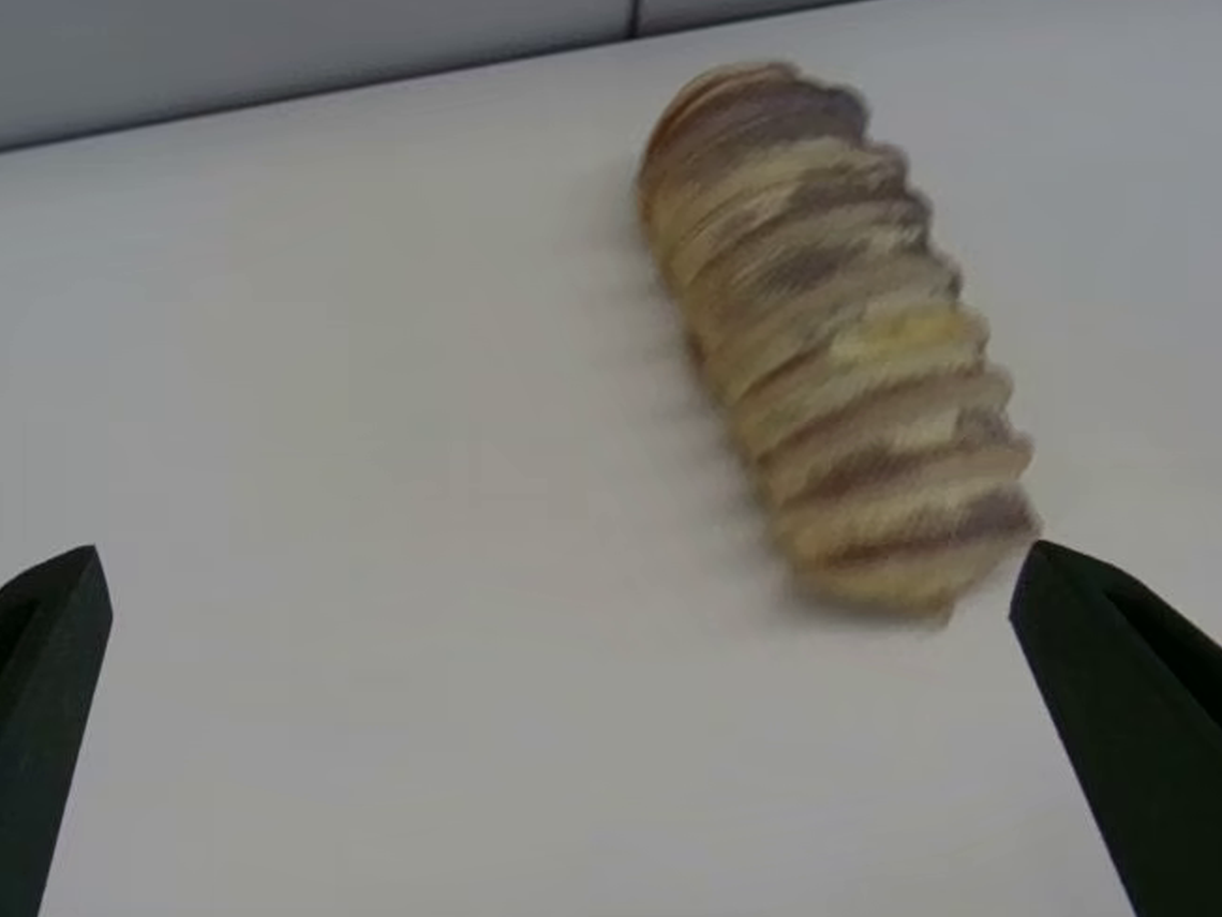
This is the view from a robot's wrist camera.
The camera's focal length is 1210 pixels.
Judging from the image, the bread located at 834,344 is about 0.151 meters long.
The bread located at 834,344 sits 0.285 meters from the camera.
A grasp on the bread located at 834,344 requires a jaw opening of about 0.067 meters.
